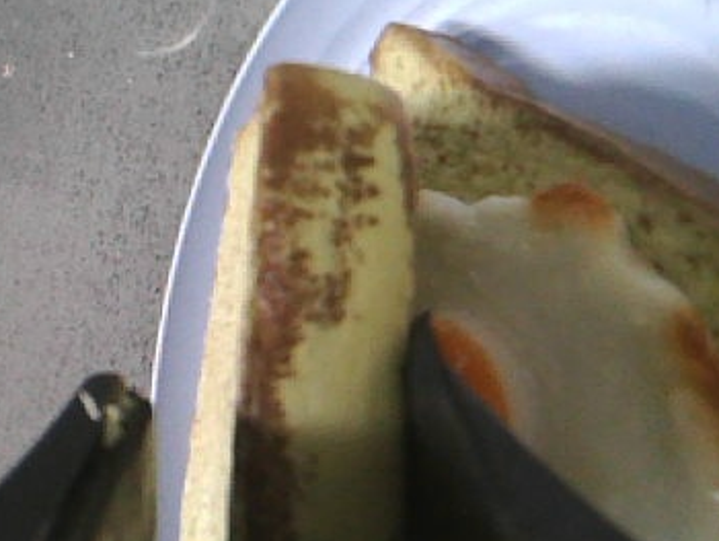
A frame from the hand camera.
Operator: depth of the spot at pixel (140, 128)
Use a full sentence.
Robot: The spot at pixel (140, 128) appears at a camera distance of 15.0 in.
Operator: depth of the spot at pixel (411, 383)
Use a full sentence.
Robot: The spot at pixel (411, 383) appears at a camera distance of 4.2 in.
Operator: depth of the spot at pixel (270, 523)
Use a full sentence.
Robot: The spot at pixel (270, 523) appears at a camera distance of 3.8 in.
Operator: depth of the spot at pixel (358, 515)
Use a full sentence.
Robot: The spot at pixel (358, 515) appears at a camera distance of 3.9 in.
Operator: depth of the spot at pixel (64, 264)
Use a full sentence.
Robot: The spot at pixel (64, 264) appears at a camera distance of 16.9 in.
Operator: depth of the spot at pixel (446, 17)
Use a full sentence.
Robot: The spot at pixel (446, 17) appears at a camera distance of 8.9 in.
